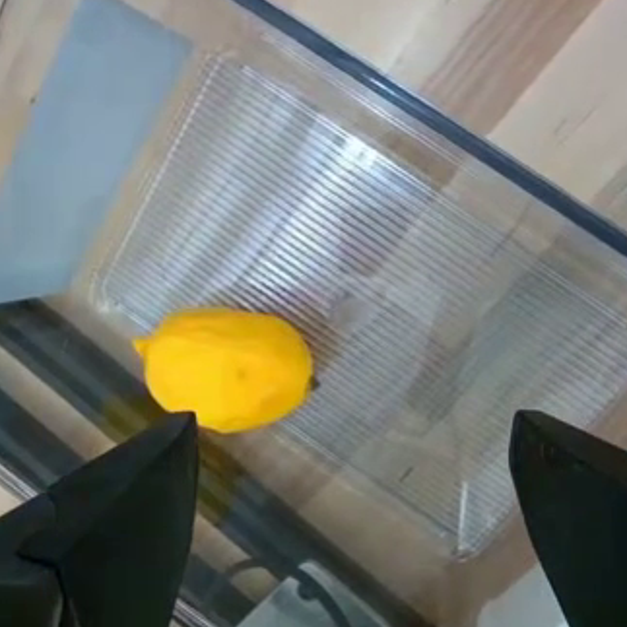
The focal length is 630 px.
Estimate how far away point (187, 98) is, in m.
0.25
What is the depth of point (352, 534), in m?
0.28
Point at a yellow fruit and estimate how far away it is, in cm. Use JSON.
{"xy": [228, 360], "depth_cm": 22.8}
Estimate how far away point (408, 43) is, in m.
0.23
